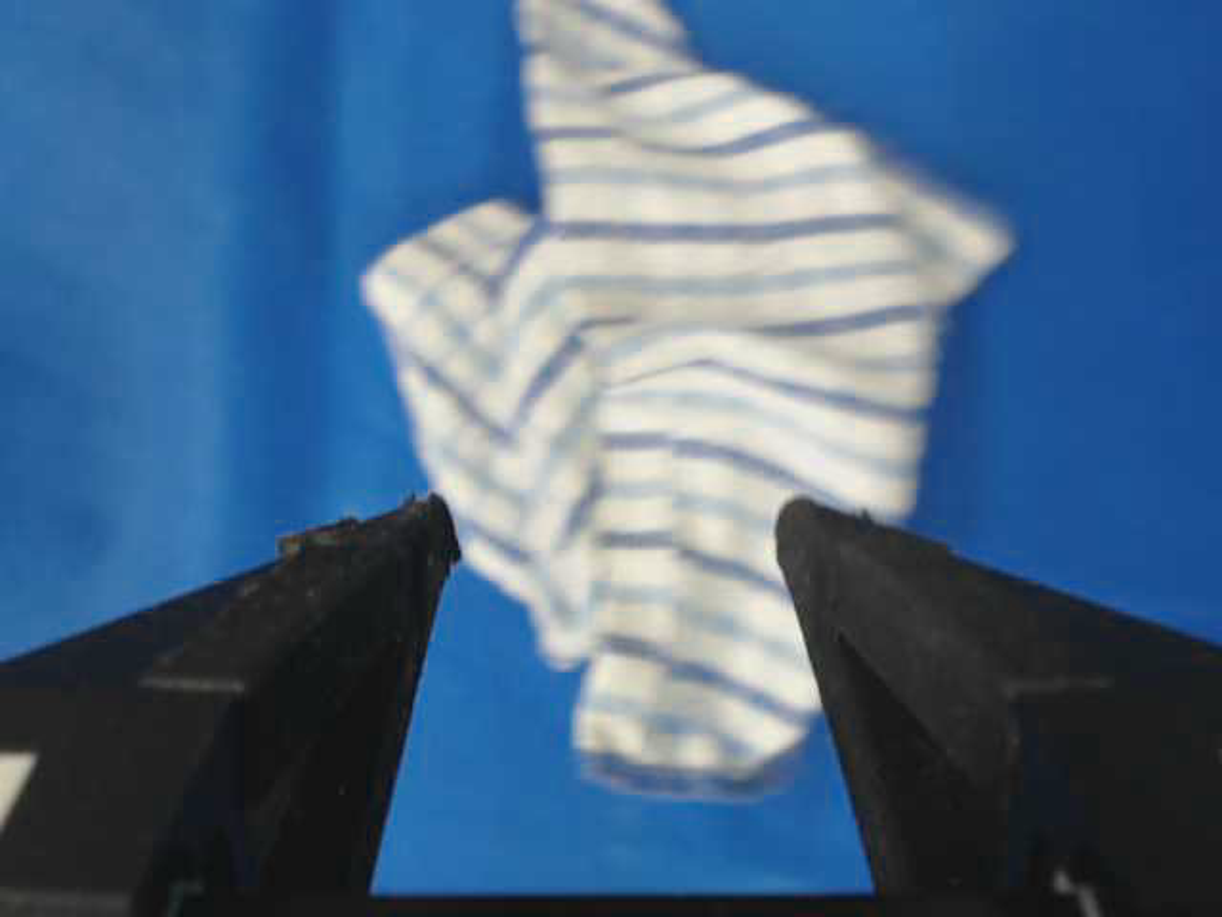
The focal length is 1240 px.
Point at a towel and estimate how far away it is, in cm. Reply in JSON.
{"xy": [707, 365], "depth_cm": 32.7}
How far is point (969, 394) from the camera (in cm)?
35.5
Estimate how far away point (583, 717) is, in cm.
32.8
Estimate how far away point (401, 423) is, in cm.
34.2
